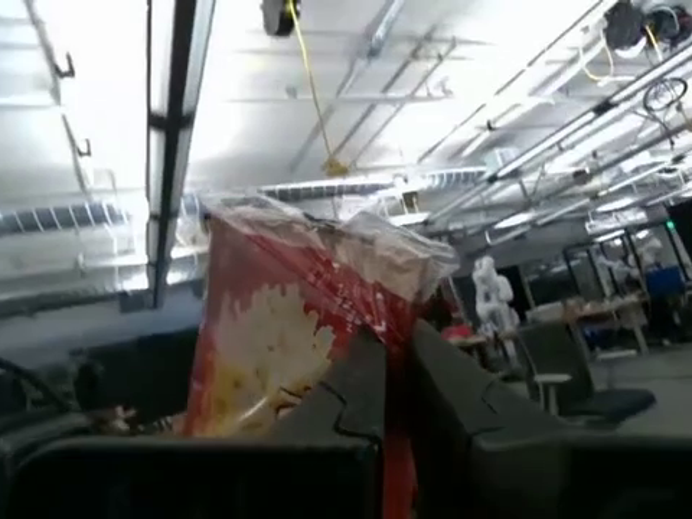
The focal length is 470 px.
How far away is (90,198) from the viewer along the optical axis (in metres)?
3.906

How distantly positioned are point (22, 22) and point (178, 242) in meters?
2.159

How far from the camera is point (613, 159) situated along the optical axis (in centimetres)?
544.2

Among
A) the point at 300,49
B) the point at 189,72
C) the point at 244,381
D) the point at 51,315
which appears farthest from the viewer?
the point at 51,315

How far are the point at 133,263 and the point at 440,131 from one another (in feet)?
10.948

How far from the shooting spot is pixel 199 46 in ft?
6.689

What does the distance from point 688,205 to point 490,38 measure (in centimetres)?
274.8

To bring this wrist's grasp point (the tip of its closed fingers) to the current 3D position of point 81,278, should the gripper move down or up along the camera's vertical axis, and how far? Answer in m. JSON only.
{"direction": "down", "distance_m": 0.178}

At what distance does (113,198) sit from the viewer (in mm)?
3975

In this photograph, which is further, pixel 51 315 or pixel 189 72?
pixel 51 315

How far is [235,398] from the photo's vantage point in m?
0.120

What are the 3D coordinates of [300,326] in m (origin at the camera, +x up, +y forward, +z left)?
(-0.016, 0.109, 0.011)

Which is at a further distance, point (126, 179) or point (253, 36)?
point (126, 179)

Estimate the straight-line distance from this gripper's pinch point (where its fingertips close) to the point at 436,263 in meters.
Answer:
0.024

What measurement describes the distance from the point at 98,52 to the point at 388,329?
130.22 inches

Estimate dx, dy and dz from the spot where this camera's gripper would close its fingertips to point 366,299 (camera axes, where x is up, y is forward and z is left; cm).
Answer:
(1.1, -1.0, 0.5)

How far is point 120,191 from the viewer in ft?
12.939

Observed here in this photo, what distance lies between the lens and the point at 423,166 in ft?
16.595

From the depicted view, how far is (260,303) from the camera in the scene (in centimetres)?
11.9

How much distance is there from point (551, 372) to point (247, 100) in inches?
117.02

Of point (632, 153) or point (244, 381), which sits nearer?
point (244, 381)

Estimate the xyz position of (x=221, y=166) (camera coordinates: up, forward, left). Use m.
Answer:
(0.840, 4.194, 1.130)

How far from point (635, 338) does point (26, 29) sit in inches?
250.26

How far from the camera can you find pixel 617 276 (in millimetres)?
5671

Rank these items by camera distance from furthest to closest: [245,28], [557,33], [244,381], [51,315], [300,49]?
[51,315]
[557,33]
[300,49]
[245,28]
[244,381]

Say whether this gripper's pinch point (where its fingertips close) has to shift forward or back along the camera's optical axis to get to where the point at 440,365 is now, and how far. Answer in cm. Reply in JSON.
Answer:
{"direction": "back", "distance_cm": 2.9}

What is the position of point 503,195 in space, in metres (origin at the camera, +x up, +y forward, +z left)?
(0.767, 5.593, -1.888)
